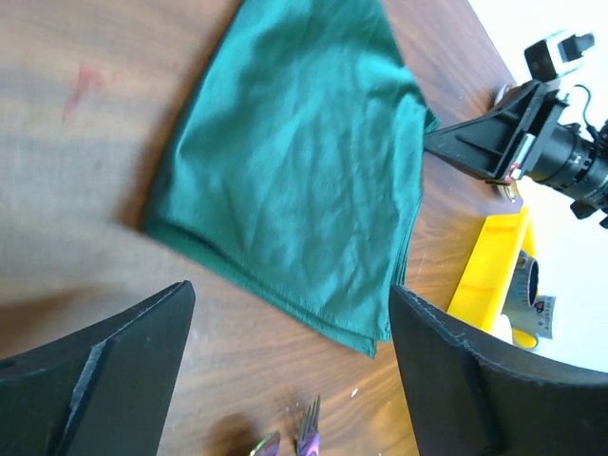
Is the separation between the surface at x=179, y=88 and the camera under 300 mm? yes
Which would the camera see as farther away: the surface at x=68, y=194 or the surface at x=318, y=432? the surface at x=318, y=432
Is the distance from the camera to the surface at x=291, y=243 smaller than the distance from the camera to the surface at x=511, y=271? yes
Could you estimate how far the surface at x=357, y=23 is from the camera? roughly 282 mm
